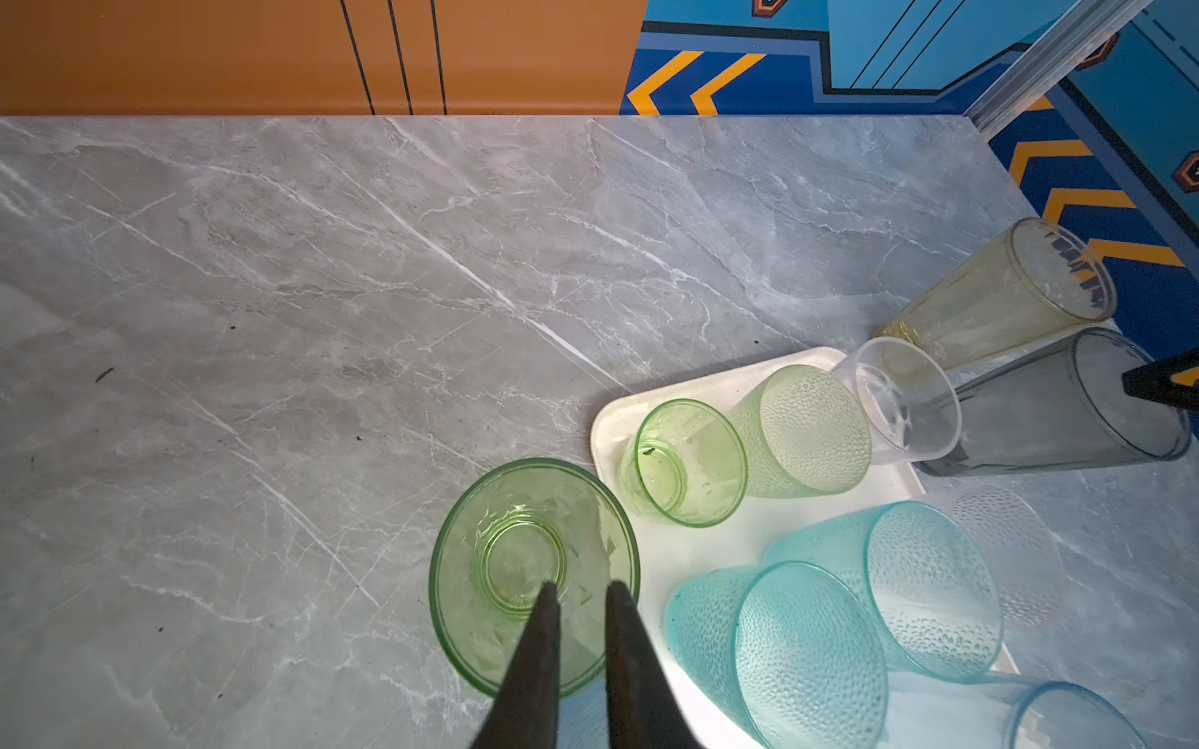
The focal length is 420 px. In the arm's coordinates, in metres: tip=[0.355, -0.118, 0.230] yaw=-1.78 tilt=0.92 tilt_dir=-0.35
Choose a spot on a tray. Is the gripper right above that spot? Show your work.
Tray: pixel (680, 552)
Where the gripper would land: (522, 588)
Gap right in the image ≈ 0.115 m
Gap up in the image ≈ 0.021 m
Image right, in the arm's axes = (cos(yaw), sin(yaw)) = (cos(-1.78), sin(-1.78)) = (-0.208, -0.978)
Image up, in the arm's axes = (-sin(yaw), cos(yaw)) = (0.978, -0.208)
Move = gap right * image right + gap up * image up = 0.115 * (-0.208, -0.978) + 0.021 * (0.978, -0.208) = (-0.003, -0.117) m
Goal = tip + move = (0.355, -0.118) + (-0.003, -0.117) = (0.352, -0.235) m
Length of the move = sqrt((-0.003)^2 + (-0.117)^2) = 0.117 m
Lined up (within 0.02 m)? 0.117 >= 0.02, so no
